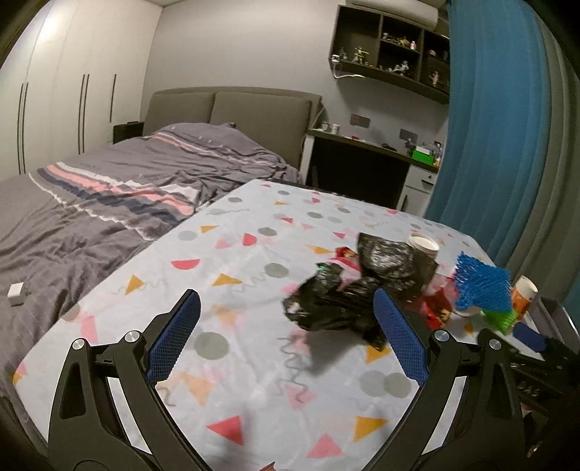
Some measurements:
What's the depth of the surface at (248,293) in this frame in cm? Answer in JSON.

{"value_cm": 25.0}

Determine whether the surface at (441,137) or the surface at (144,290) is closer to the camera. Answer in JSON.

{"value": "surface at (144,290)"}

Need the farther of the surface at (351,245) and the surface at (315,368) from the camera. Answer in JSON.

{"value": "surface at (351,245)"}

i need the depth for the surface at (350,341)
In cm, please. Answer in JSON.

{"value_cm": 20.7}

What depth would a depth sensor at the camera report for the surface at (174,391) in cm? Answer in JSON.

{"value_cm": 12.7}

